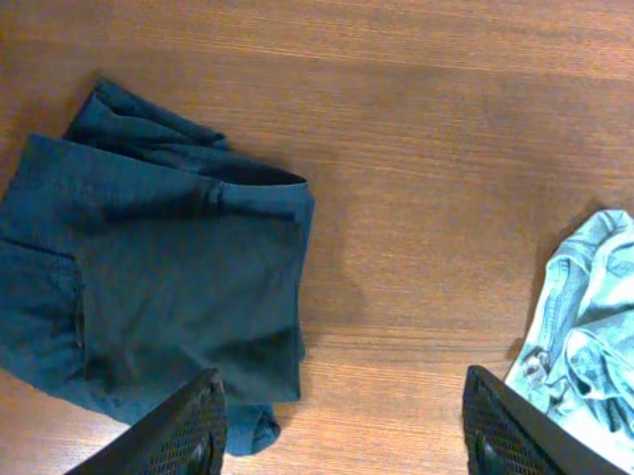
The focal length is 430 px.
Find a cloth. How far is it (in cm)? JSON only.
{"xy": [139, 272], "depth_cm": 31.8}
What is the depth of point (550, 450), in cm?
5.9
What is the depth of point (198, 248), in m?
0.323
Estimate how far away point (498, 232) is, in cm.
38.6
